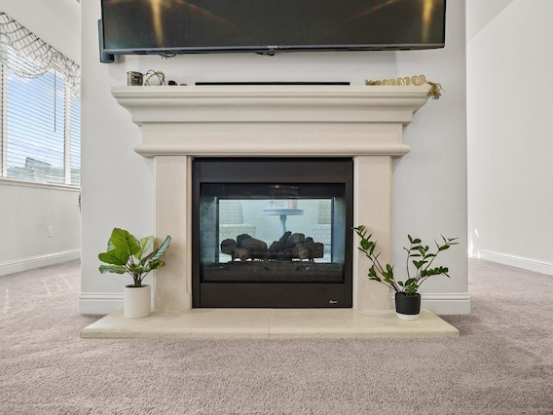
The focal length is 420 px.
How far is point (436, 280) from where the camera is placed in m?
2.27

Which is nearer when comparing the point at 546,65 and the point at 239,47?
the point at 239,47

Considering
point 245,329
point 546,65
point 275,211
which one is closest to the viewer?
point 245,329

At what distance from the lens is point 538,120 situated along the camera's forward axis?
3.80m

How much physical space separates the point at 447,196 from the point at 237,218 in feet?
3.75

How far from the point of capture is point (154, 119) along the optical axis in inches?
84.0

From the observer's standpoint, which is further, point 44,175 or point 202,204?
point 44,175

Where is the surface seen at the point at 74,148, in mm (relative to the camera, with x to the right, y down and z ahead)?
(-2324, -678, 4887)

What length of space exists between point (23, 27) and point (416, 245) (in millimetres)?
3885

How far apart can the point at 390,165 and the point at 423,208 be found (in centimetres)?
31

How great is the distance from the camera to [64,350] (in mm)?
1678

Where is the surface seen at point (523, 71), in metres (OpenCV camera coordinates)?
(2.37, -1.30, 4.03)

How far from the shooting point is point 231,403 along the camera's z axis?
1.20 m

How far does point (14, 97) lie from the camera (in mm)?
3884

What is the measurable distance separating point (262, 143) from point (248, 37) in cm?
54

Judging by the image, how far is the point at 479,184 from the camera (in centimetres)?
487

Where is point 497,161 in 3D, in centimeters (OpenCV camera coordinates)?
(236, -49, 448)

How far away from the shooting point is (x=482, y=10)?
4.46 m

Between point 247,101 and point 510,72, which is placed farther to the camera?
point 510,72

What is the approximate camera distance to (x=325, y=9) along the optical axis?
2136 mm

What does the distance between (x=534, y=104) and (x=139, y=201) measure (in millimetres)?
3599

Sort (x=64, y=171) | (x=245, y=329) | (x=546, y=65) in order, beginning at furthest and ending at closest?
(x=64, y=171) → (x=546, y=65) → (x=245, y=329)

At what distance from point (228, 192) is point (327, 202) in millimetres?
537
